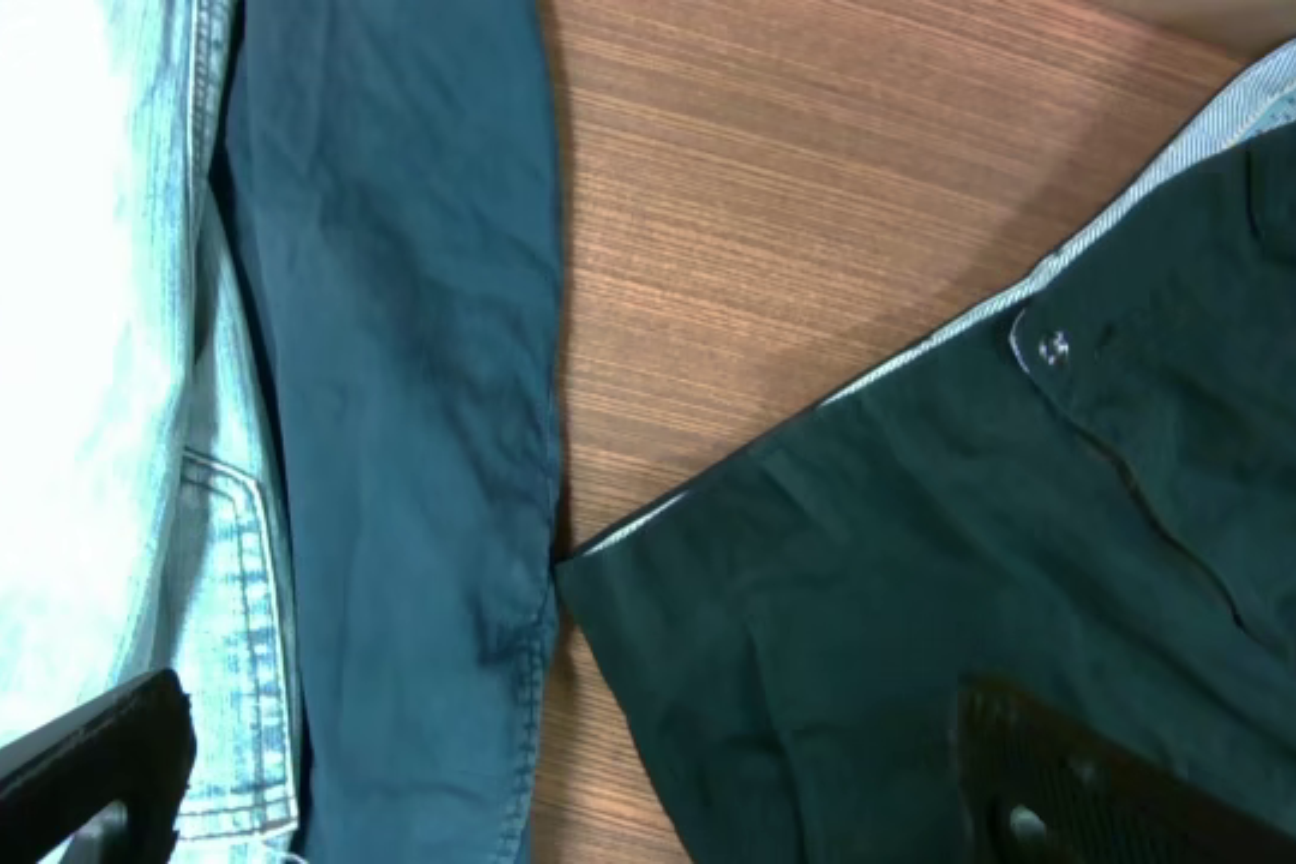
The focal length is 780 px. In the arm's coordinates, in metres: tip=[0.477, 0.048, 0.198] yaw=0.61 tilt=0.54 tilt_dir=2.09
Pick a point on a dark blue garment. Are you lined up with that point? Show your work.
Dark blue garment: at (390, 142)
Where the gripper would land: (542, 574)
Offset right in the image ≈ -0.055 m
Offset up in the image ≈ 0.147 m
Image right, in the arm's axes = (cos(yaw), sin(yaw)) = (cos(0.61), sin(0.61)) = (0.820, 0.573)
Image up, in the arm's axes = (-sin(yaw), cos(yaw)) = (-0.573, 0.820)
Move = offset right · image right + offset up · image up = -0.055 · (0.820, 0.573) + 0.147 · (-0.573, 0.820) = (-0.129, 0.089) m
Goal = tip + move = (0.477, 0.048) + (-0.129, 0.089) = (0.348, 0.137) m
Distance to move = √((-0.129)² + 0.089²) = 0.157 m
Lined up (within 0.02 m)? 0.157 ≥ 0.02, so no
